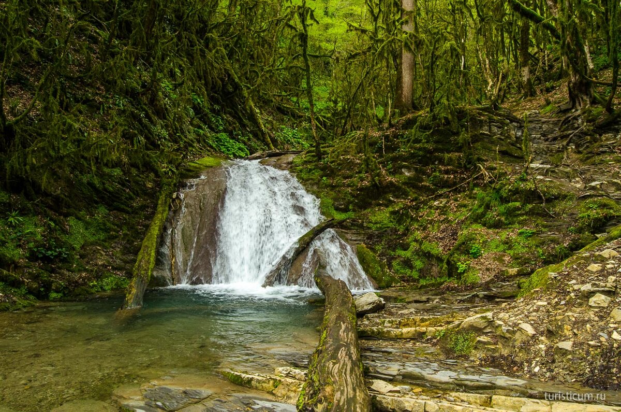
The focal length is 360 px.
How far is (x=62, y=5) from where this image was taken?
7.16 m

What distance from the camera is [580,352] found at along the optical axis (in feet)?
9.59

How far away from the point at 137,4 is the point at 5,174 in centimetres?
515

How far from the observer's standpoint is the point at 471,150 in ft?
30.6

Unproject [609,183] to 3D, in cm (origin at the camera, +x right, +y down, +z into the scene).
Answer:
(615, -46, 732)

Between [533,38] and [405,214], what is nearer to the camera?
[405,214]

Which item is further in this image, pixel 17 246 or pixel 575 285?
pixel 17 246

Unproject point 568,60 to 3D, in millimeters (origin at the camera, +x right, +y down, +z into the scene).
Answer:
(6554, -3694, 9055)

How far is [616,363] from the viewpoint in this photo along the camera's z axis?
8.97 feet

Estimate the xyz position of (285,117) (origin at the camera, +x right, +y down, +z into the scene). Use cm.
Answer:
(-143, -512, 2075)

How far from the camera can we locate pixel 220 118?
16.6m

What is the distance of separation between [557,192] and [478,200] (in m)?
1.51

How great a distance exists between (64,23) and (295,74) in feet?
34.1

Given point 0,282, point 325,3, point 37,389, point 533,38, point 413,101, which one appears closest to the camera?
point 37,389

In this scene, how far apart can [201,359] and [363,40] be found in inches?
606

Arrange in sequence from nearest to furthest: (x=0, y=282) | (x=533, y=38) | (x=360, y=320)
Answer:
(x=360, y=320)
(x=0, y=282)
(x=533, y=38)

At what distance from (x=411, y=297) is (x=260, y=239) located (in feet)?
15.6

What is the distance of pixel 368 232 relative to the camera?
9359 mm

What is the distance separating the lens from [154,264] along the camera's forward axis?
7.99 metres

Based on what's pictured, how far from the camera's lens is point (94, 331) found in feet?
15.9

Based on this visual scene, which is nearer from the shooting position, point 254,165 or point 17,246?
point 17,246

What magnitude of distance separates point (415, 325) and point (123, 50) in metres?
9.29

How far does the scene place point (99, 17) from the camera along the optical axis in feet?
41.0
